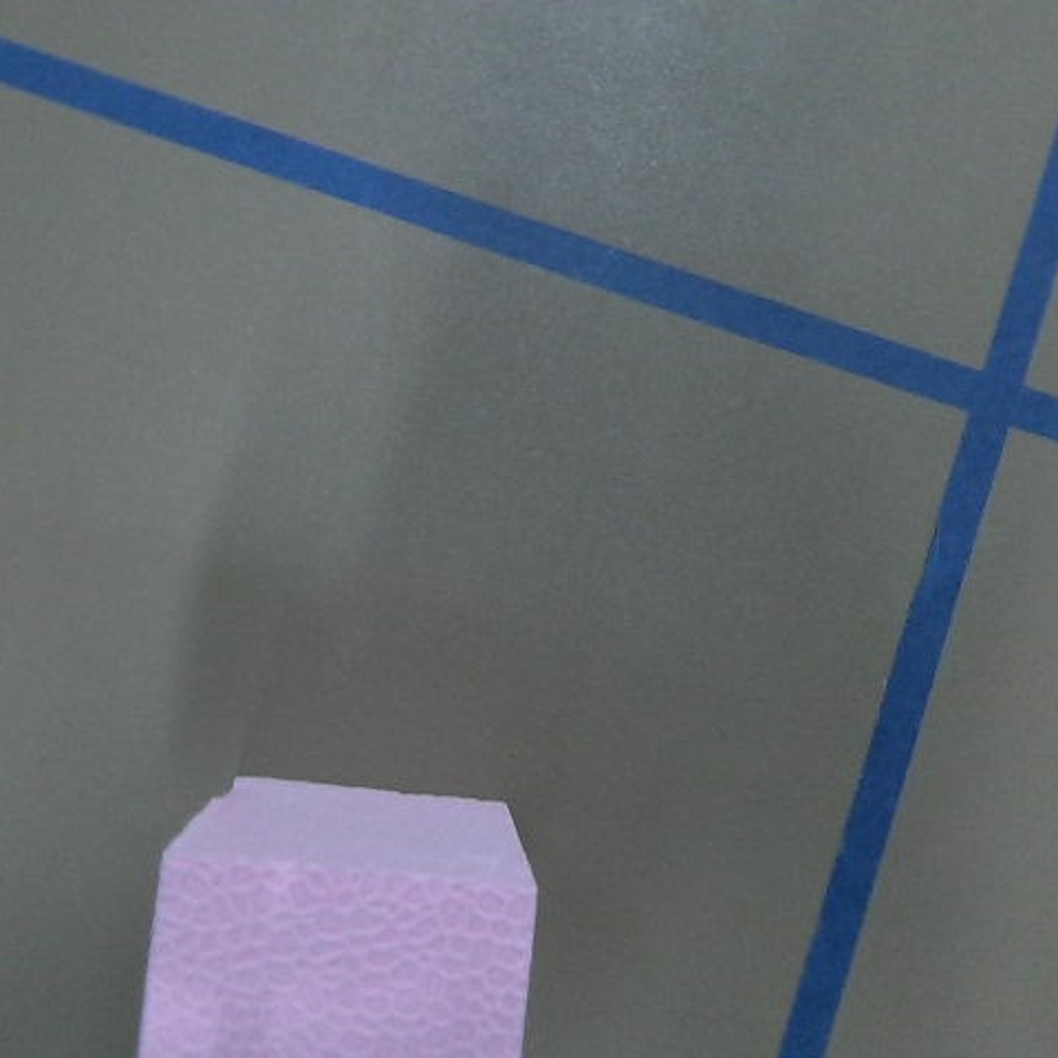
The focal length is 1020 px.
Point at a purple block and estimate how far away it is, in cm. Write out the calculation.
Location: (338, 920)
Endpoints: (155, 918), (534, 918)
Size in the image = 534 - 155 = 379 px
Actual size ≈ 6.1 cm
Depth = focal length * actual size / size in the image = 1020 * 6.1 / 379 = 16.4 cm
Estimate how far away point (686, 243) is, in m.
0.237
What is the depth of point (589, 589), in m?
0.231
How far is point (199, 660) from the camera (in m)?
0.227
